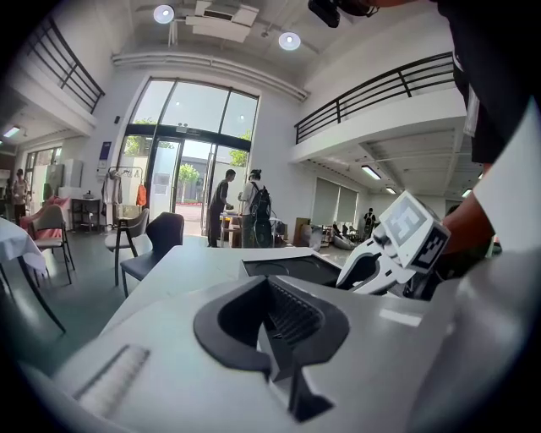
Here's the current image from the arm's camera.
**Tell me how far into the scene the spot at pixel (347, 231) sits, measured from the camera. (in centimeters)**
514.8 centimeters

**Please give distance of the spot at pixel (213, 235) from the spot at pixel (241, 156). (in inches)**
92.2 inches

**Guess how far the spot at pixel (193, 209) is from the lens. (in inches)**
120.8 inches

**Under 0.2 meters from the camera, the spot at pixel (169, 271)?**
no

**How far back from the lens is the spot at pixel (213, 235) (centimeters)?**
220.4 centimeters

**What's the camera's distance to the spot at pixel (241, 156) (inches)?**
133.2 inches

